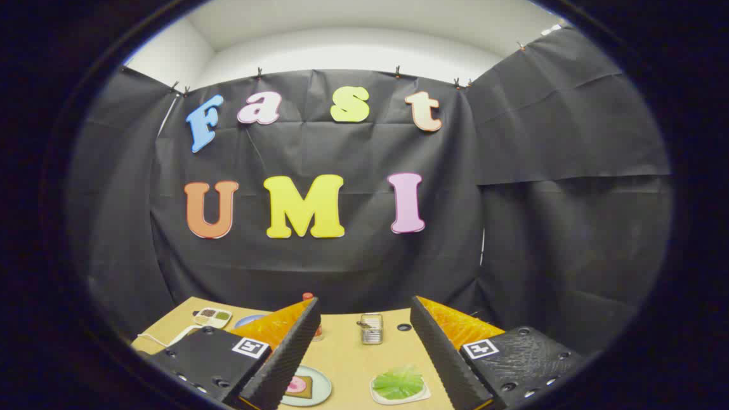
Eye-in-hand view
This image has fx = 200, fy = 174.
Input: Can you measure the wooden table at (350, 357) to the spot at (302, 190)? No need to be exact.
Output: 31 inches.
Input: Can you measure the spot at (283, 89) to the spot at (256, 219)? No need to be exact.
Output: 32 inches.
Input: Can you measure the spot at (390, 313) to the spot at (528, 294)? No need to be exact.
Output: 25 inches.
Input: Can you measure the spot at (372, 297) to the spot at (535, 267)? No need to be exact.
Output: 31 inches.
